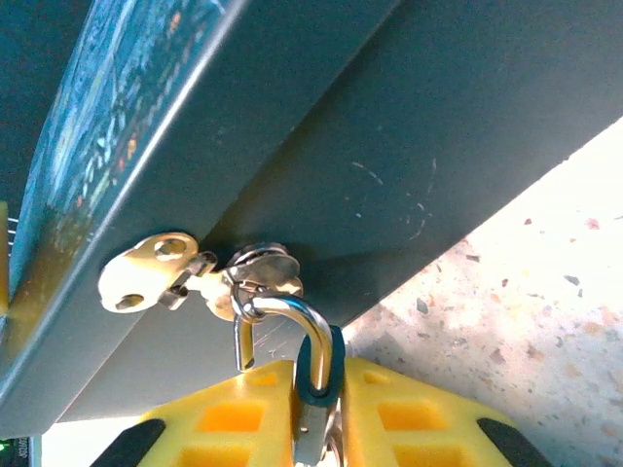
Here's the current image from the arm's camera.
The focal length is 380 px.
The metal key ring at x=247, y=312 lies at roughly 72 millimeters from the camera.
